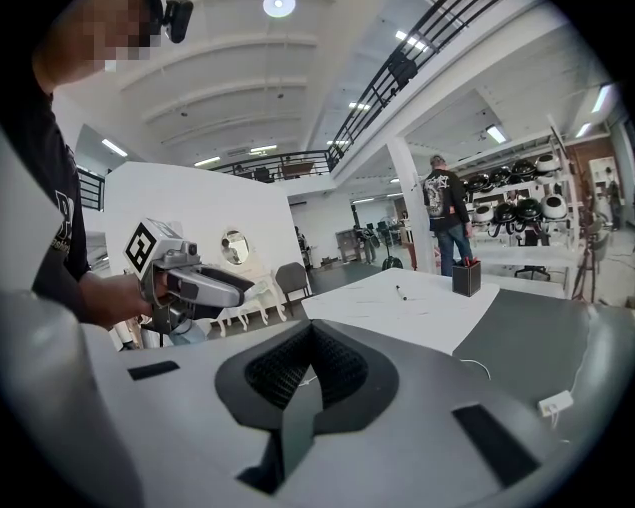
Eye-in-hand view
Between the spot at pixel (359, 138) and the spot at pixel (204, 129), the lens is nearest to the spot at pixel (359, 138).
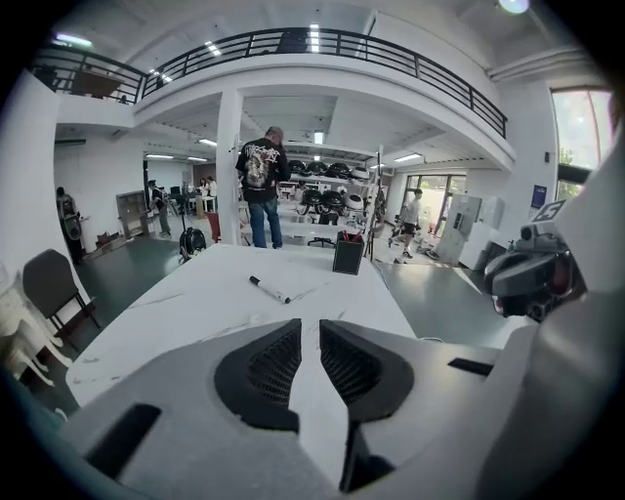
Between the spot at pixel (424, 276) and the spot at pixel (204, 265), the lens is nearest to the spot at pixel (204, 265).
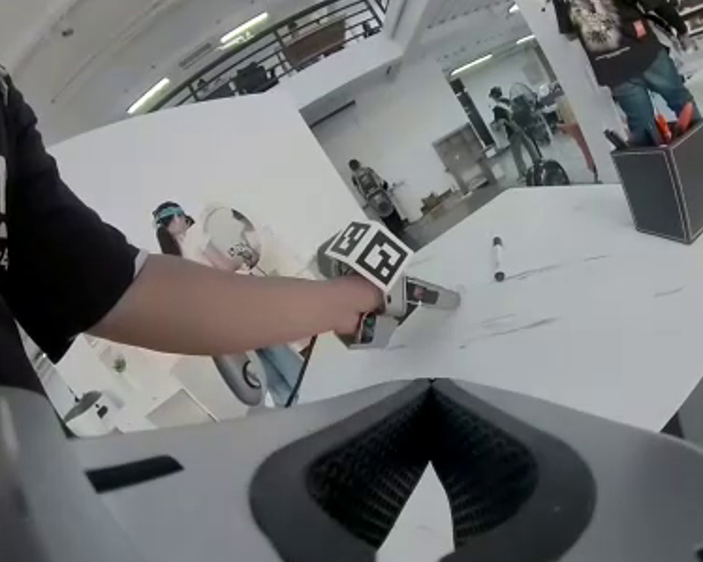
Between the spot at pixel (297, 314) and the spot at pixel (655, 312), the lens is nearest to the spot at pixel (655, 312).
